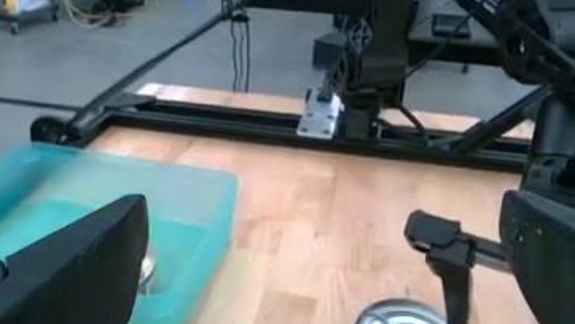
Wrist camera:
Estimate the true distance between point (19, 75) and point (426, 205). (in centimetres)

Somewhere around 329.4 cm.

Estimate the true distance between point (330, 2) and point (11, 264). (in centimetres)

Somewhere around 107.4 cm.

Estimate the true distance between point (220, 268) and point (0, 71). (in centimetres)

Somewhere around 339.6 cm.

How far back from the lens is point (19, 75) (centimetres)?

The depth is 324.6 cm.

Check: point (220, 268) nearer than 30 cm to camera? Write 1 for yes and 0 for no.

0

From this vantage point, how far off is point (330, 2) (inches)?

Roughly 42.5 in from the viewpoint.

